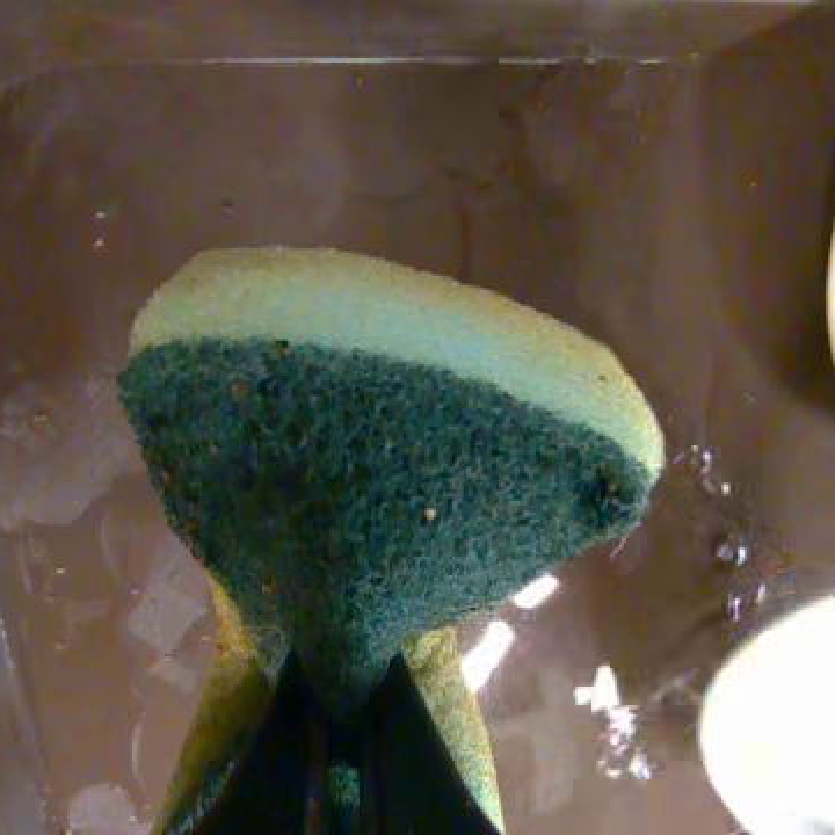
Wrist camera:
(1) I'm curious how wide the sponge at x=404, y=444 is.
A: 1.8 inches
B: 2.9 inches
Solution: A
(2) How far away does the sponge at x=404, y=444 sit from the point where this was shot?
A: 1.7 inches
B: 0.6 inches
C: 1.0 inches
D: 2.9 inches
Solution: D
